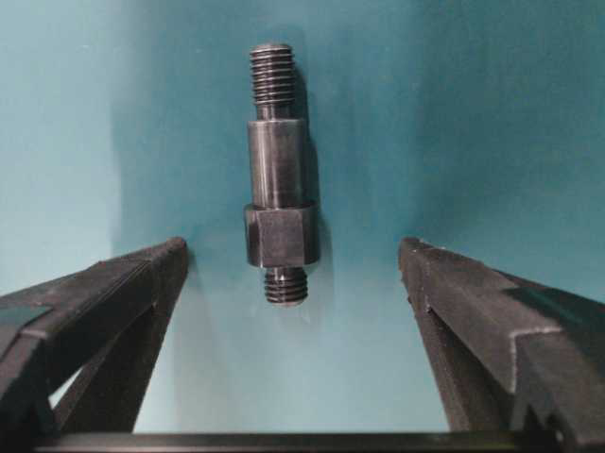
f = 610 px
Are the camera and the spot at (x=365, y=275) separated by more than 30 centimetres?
No.

